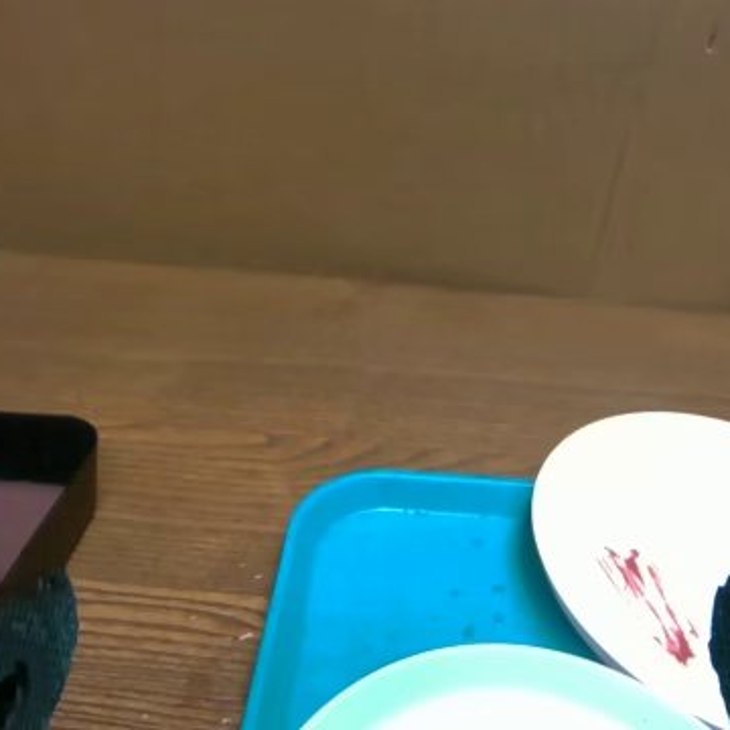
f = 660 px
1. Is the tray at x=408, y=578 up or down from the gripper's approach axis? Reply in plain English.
In the end effector's frame, pointing straight at the tray at x=408, y=578 requires the gripper to move down.
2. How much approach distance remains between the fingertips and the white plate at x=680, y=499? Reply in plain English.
0.21 metres ahead.
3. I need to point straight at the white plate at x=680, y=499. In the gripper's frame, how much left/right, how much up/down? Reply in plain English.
Go 0.15 metres to the right and 0.15 metres down.
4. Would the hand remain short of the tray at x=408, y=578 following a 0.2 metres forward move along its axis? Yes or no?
no
